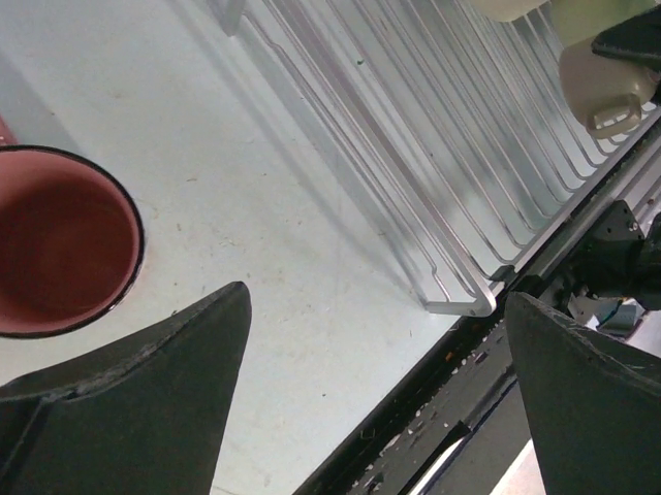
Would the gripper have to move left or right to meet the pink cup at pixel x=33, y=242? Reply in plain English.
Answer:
The side of the gripper that the pink cup at pixel x=33, y=242 is on is the left.
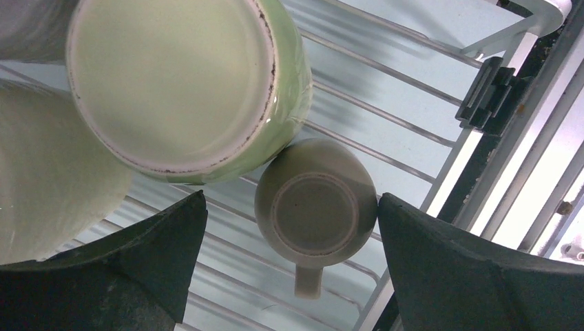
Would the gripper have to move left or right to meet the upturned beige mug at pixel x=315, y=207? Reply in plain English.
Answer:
The side of the gripper that the upturned beige mug at pixel x=315, y=207 is on is the right.
